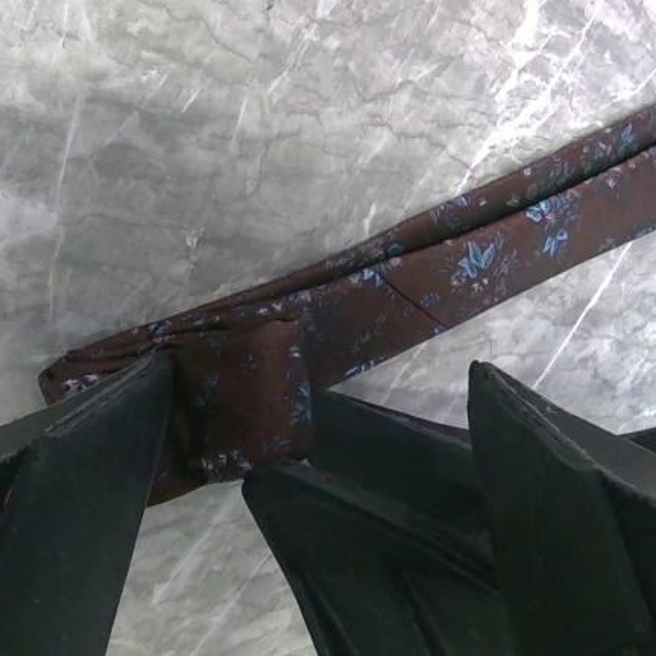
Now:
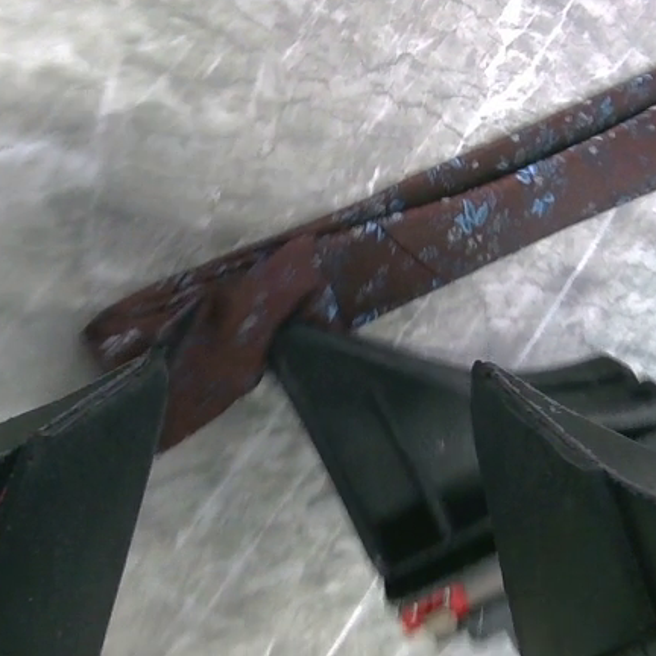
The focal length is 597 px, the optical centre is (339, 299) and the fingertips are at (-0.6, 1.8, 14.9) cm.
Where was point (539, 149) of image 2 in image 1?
[553, 183]
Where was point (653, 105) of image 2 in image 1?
out of view
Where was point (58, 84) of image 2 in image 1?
[12, 127]
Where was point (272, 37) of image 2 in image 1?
[256, 68]
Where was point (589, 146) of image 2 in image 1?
[607, 178]
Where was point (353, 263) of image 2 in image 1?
[349, 312]
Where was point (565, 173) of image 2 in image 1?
[580, 209]
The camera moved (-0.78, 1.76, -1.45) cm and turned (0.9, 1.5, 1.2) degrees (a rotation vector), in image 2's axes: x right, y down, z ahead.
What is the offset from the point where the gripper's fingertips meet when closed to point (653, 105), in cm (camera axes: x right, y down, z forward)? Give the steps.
In image 1: out of view, so can't triangulate
Depth by eye ≈ 27.1 cm
Right of the camera ≈ 14.4 cm
Down from the camera ≈ -8.9 cm
Offset = (right, down, depth) − fingertips = (14.4, -8.9, 27.1) − (-0.6, 1.8, 14.9) = (15.0, -10.7, 12.2) cm
Between the fingers? no
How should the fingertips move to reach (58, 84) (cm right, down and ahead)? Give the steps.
In image 1: (12, 127)
Lens distortion: small
Without the rotation = (12, 127) rotated by (-0.9, -1.5, -1.2) degrees = (-11, 142)
Parallax in x = -11 − 58 = -69 px
Pixels from centre = -11 − 339 = -350 px
Depth = (focal length × move right − pixels from centre × move ahead) ÷ parallax = (597 × (-0.78) − (-350) × (-1.45)) ÷ (-69) = (-465.66 − 507.5) ÷ (-69) = -973.16 ÷ (-69) = 14.1 cm
Right of the camera = (x − centre x) × depth ÷ focal length = (58 − 339) × 14.1 ÷ 597 = -6.6 cm
Down from the camera = (y − centre y) × depth ÷ focal length = (84 − 299) × 14.1 ÷ 597 = -5.1 cm
Offset = (right, down, depth) − fingertips = (-6.6, -5.1, 14.1) − (-0.6, 1.8, 14.9) = (-6.0, -6.9, -0.8) cm
Between the fingers? no
